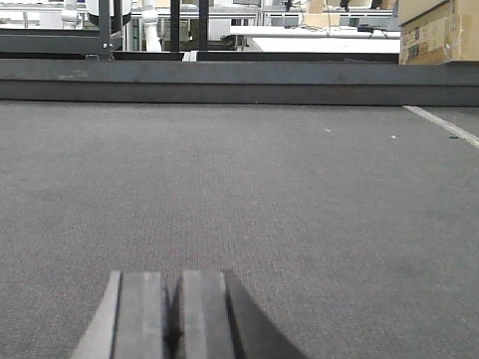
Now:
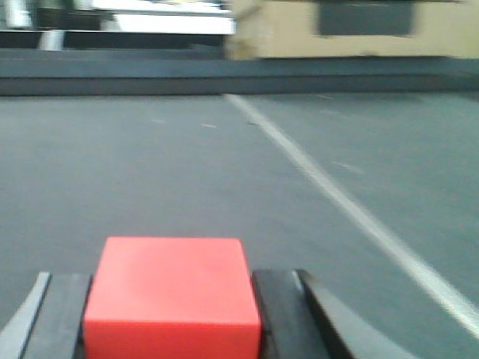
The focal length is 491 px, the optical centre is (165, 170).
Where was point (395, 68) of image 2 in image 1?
out of view
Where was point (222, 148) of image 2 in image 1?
[419, 162]
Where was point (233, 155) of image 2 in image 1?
[437, 171]
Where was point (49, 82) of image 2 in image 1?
[198, 88]
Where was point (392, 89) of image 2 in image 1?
out of view
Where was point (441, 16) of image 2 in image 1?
out of view
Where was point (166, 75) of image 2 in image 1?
[331, 82]
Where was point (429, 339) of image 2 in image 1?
out of view
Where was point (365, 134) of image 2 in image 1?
out of view
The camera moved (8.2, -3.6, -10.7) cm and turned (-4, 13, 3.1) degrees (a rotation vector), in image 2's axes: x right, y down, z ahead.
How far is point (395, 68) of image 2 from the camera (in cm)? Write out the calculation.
Same point in image 1: out of view, so can't triangulate
Depth by eye ≈ 110.2 cm
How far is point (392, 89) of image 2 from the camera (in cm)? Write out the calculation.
Same point in image 1: out of view, so can't triangulate
Depth by eye ≈ 113.1 cm
